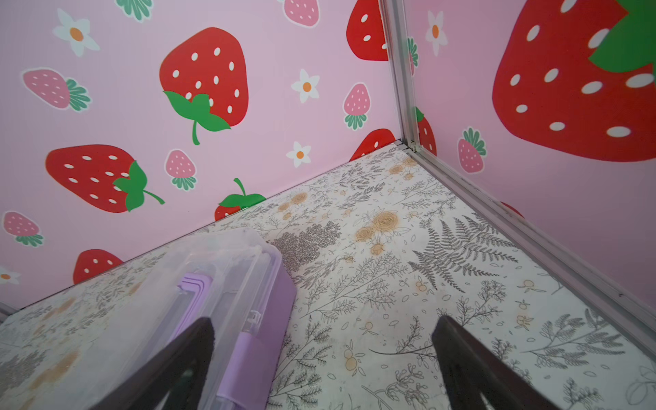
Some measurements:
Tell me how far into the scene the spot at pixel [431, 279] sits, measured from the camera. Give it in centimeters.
28.6
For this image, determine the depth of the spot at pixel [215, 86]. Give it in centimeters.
48.3
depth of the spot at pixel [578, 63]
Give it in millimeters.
206
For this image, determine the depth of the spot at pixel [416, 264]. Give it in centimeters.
30.8
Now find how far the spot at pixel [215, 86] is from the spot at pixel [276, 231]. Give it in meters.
0.313
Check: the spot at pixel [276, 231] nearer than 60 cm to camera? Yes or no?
yes
